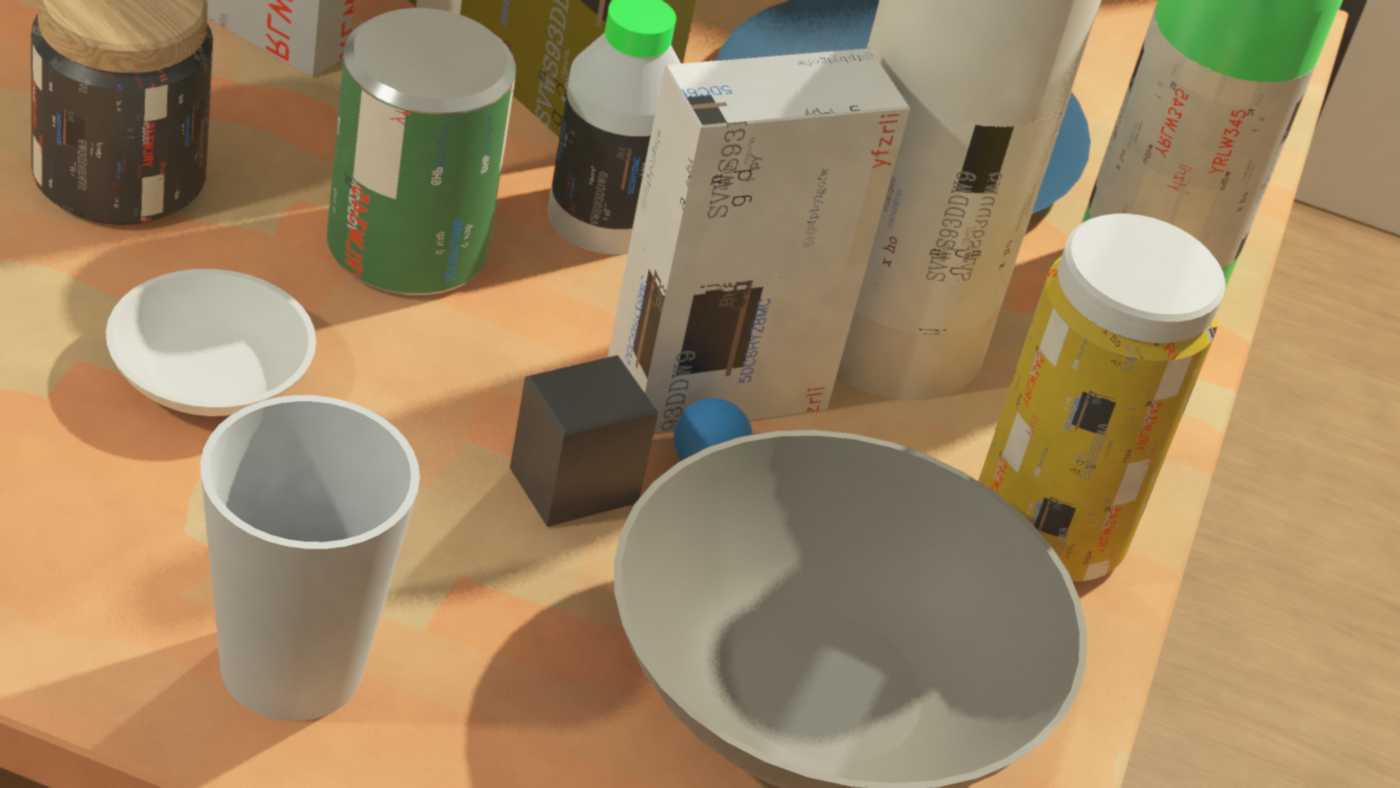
(1) What's the distance from my viewpoint to the bottle at [610, 126]? Answer in a sentence.
Solution: The bottle at [610, 126] sits about 1159mm away.
(2) If I'm looking through this camera, how far away is the bowl at [848, 613]? Tell me briefly.
Solution: Close to 1057mm.
(3) Tell me: the can at [418, 150] or the point at [1238, 546], which is nearer the camera? Tell me briefly.
Solution: Closer: the can at [418, 150]
(4) How far does the point at [169, 118] lie from the point of view of this shot? Tell me briefly.
Solution: Roughly 1128mm from the viewpoint.
(5) By what amount is the point at [1351, 500] deeper than the point at [260, 135]? Tell me briefly.
Solution: Close to 948mm.
(6) How far from the camera would you say the point at [1035, 373] is? Tell me briefly.
Solution: Approximately 1040mm.
(7) Depth of the point at [651, 400] from the viewer? Tell me briefly.
Solution: Approximately 1106mm.
